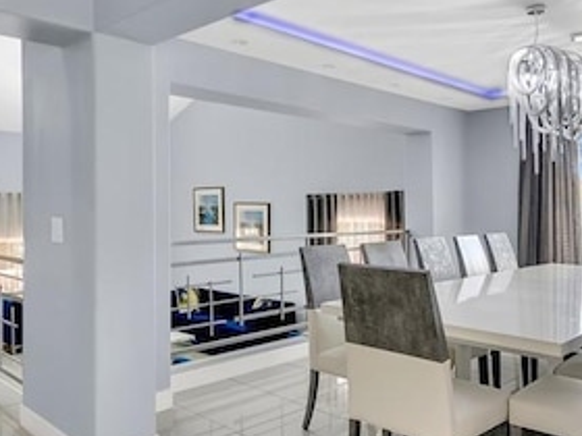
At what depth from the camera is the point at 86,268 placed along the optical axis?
106 inches

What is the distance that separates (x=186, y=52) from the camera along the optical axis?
3.87m

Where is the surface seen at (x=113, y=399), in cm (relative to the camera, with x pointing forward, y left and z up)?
(274, 88, -89)

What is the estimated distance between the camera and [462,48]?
174 inches

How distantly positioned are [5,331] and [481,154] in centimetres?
558

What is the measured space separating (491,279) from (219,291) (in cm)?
433

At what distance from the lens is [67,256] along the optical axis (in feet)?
9.24

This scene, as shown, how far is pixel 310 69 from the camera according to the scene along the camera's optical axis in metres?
4.69

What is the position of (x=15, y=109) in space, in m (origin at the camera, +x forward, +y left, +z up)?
(6.38, 3.21, 1.27)

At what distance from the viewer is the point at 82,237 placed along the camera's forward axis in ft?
8.91

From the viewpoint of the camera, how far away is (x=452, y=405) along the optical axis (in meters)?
2.30

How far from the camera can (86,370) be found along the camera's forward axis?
2.71m

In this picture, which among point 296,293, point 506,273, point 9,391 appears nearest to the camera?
point 9,391

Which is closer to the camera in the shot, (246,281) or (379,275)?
(379,275)

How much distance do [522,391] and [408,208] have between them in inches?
153

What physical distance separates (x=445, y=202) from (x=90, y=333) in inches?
180

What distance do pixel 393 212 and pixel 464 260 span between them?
2333 millimetres

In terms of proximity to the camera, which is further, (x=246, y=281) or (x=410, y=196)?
(x=246, y=281)

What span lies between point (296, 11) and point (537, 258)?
3968 mm

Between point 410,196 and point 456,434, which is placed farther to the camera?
point 410,196

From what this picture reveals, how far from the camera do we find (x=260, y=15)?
3.58m

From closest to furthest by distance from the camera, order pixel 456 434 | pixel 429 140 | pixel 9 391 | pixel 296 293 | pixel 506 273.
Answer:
pixel 456 434
pixel 9 391
pixel 506 273
pixel 429 140
pixel 296 293

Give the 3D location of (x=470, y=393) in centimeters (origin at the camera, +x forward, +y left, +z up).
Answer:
(254, -73, -74)
